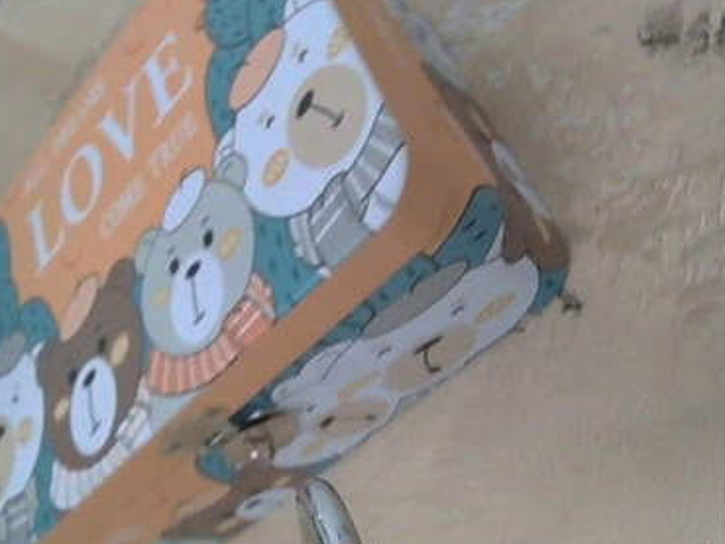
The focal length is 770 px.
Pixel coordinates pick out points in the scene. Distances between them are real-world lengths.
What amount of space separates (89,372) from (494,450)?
0.109m

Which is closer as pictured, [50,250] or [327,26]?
[327,26]

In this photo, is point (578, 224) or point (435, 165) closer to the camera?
point (435, 165)

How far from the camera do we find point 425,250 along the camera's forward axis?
0.531ft

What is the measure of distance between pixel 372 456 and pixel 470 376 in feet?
0.134

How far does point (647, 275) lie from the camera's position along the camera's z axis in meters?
0.184

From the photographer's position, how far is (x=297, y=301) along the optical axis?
156mm

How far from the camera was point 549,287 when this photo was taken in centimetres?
19.5

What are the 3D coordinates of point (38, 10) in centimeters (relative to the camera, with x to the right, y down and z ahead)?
(-20.4, -16.4, 49.3)

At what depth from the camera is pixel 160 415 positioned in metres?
0.178

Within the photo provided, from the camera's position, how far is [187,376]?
0.174m

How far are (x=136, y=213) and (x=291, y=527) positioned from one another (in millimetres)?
110

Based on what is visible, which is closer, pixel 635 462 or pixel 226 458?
pixel 635 462

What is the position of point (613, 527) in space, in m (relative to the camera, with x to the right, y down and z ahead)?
(0.058, 0.059, 0.174)

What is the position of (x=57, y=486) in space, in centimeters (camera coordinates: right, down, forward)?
(-8.1, 5.7, 20.0)

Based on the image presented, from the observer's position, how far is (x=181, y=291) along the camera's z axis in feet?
0.602

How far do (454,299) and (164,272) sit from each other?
72 mm

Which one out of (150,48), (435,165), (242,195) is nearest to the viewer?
(435,165)

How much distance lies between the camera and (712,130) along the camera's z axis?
182mm

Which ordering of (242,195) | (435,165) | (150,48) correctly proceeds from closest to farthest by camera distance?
(435,165), (242,195), (150,48)

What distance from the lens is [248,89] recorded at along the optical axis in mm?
185
